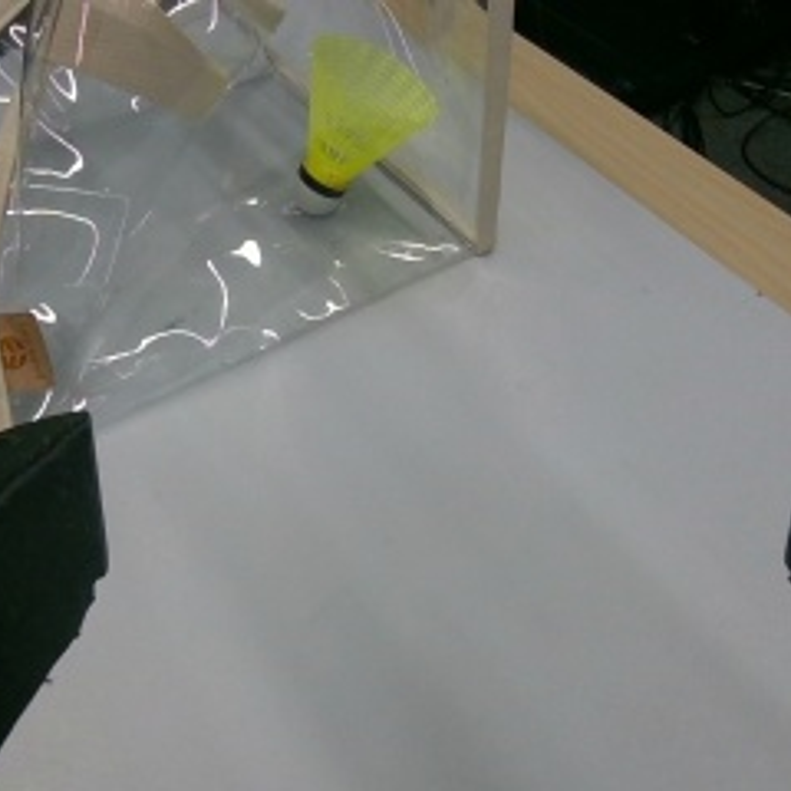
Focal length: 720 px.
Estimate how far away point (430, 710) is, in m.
0.236
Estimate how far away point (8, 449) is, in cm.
7.6
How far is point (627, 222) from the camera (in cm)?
38.6
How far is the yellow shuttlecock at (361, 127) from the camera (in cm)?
33.6
